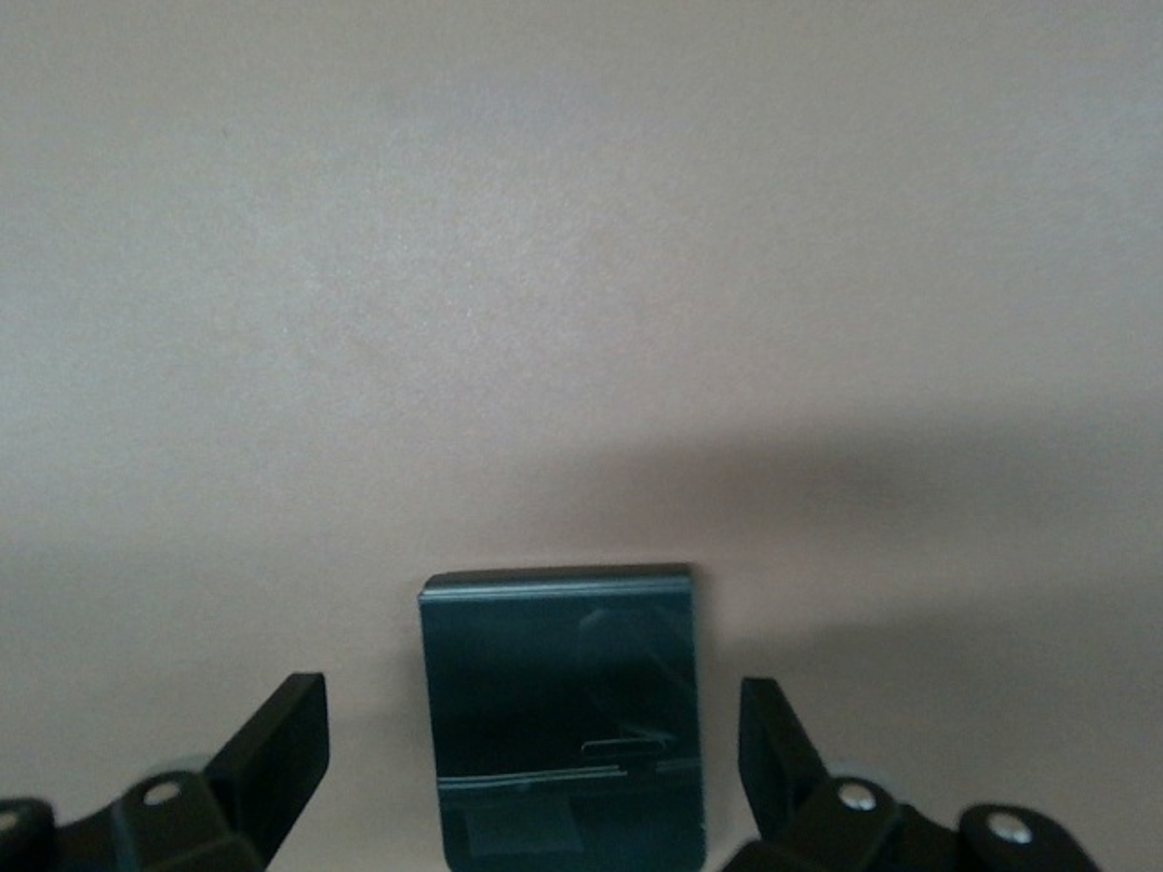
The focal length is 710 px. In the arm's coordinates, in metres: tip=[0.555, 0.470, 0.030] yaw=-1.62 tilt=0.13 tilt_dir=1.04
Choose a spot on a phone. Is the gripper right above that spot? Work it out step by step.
Phone: pixel (564, 716)
Where the gripper would land: (550, 668)
Gap right in the picture: about 0.004 m
Gap up in the picture: about -0.013 m
Picture right, in the arm's axes = (cos(yaw), sin(yaw)) = (cos(-1.62), sin(-1.62)) = (-0.049, -0.999)
Picture up, in the arm's axes = (-sin(yaw), cos(yaw)) = (0.999, -0.049)
Move = gap right * picture right + gap up * picture up = 0.004 * (-0.049, -0.999) + (-0.013) * (0.999, -0.049) = (-0.013, -0.003) m
Target = tip + move = (0.555, 0.470) + (-0.013, -0.003) = (0.542, 0.467) m
Distance to move = sqrt((-0.013)^2 + (-0.003)^2) = 0.013 m
Lined up (within 0.02 m)? 0.013 < 0.02, so yes
